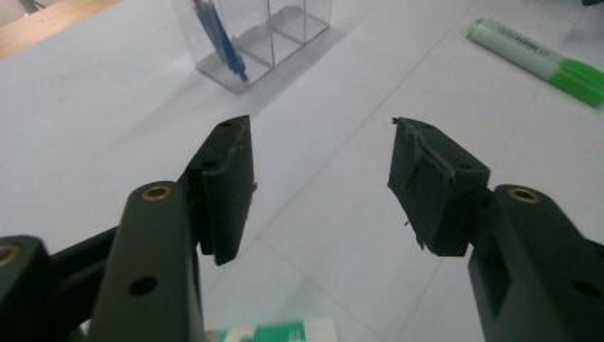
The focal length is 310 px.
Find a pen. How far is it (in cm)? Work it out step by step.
Pixel: (577, 79)
Opposite edges: (532, 72), (545, 47)
Apparent span = √((545 − 532)² + (72 − 47)²) = 28 px
Actual span ≈ 2.2 cm
Depth = focal length × actual span / apparent span = 310 × 2.2 / 28 = 24.4 cm
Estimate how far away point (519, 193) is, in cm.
7.8
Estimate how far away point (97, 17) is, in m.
0.32
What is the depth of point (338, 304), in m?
0.16
